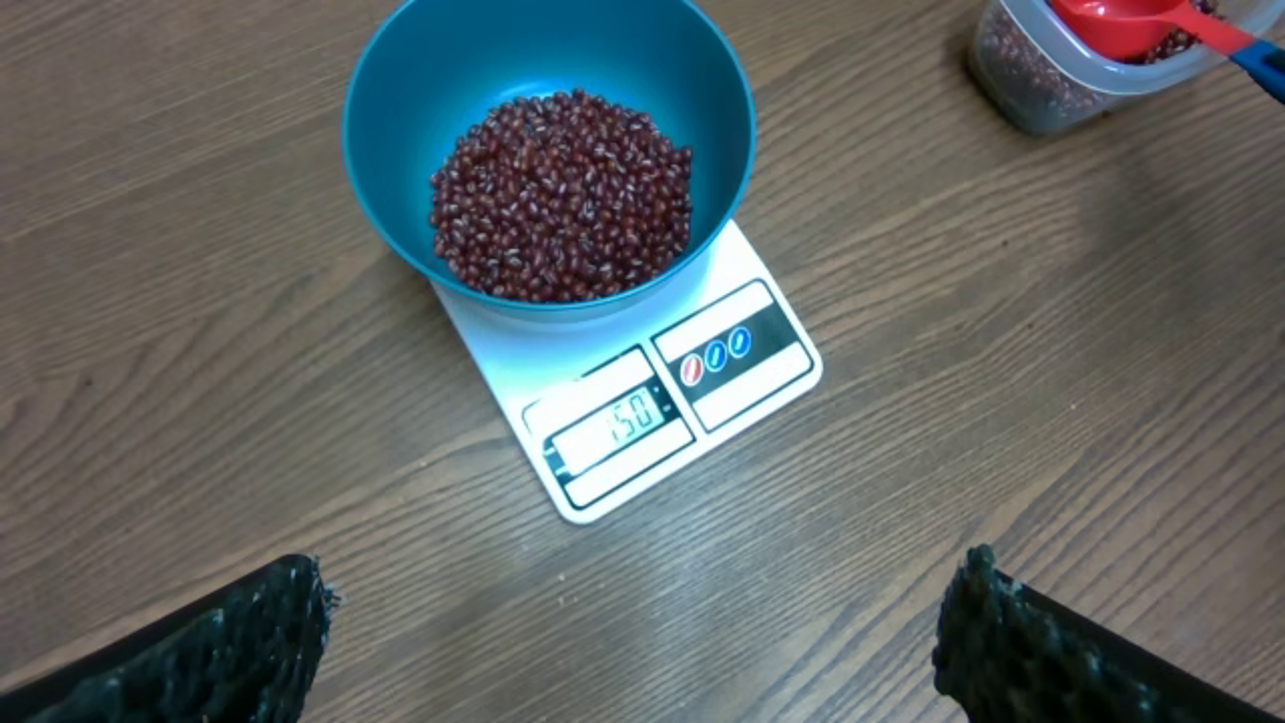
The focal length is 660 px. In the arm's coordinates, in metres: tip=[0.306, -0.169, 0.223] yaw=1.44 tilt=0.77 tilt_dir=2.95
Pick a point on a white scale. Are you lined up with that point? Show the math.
White scale: pixel (631, 388)
Spot straight below the gripper: (610, 579)
Error right in the picture ≈ 0.007 m
Error up in the picture ≈ 0.090 m
Picture right, in the arm's axes = (cos(yaw), sin(yaw)) = (cos(1.44), sin(1.44)) = (0.130, 0.991)
Picture up, in the arm's axes = (-sin(yaw), cos(yaw)) = (-0.991, 0.130)
Move = error right * picture right + error up * picture up = 0.007 * (0.130, 0.991) + 0.090 * (-0.991, 0.130) = (-0.088, 0.019) m
New position = tip + move = (0.306, -0.169) + (-0.088, 0.019) = (0.218, -0.150) m
Distance to move = sqrt((-0.088)^2 + 0.019^2) = 0.090 m
Lined up (within 0.02 m)? 0.090 >= 0.02, so no
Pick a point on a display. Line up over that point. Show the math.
Display: pixel (613, 428)
Spot straight below the gripper: (610, 579)
Error right in the picture ≈ 0.000 m
Error up in the picture ≈ 0.070 m
Picture right, in the arm's axes = (cos(yaw), sin(yaw)) = (cos(1.44), sin(1.44)) = (0.130, 0.991)
Picture up, in the arm's axes = (-sin(yaw), cos(yaw)) = (-0.991, 0.130)
Move = error right * picture right + error up * picture up = 0.000 * (0.130, 0.991) + 0.070 * (-0.991, 0.130) = (-0.069, 0.009) m
New position = tip + move = (0.306, -0.169) + (-0.069, 0.009) = (0.237, -0.160) m
Distance to move = sqrt((-0.069)^2 + 0.009^2) = 0.070 m
Lined up before the move (within 0.02 m)? 0.070 >= 0.02, so no
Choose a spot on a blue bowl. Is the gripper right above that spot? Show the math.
Blue bowl: pixel (462, 57)
Spot straight below the gripper: (610, 579)
Error right in the picture ≈ -0.079 m
Error up in the picture ≈ 0.237 m
Picture right, in the arm's axes = (cos(yaw), sin(yaw)) = (cos(1.44), sin(1.44)) = (0.130, 0.991)
Picture up, in the arm's axes = (-sin(yaw), cos(yaw)) = (-0.991, 0.130)
Move = error right * picture right + error up * picture up = -0.079 * (0.130, 0.991) + 0.237 * (-0.991, 0.130) = (-0.245, -0.047) m
New position = tip + move = (0.306, -0.169) + (-0.245, -0.047) = (0.061, -0.216) m
Distance to move = sqrt((-0.245)^2 + (-0.047)^2) = 0.249 m
Lined up (within 0.02 m)? 0.249 >= 0.02, so no
